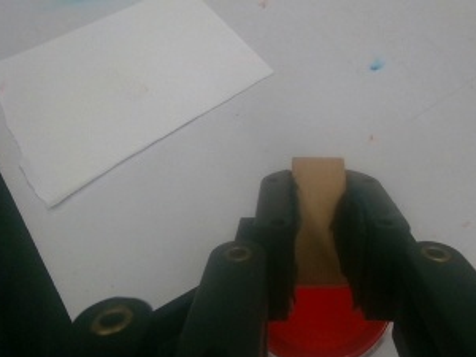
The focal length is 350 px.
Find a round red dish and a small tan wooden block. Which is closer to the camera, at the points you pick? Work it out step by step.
Round red dish: pixel (326, 335), depth ≈ 14.9 cm
Small tan wooden block: pixel (319, 173), depth ≈ 10.1 cm
Compare the depths: 10.1 < 14.9
Closer to the camera: small tan wooden block
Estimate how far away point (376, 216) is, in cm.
8.3
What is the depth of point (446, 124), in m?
0.22
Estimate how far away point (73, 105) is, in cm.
20.1
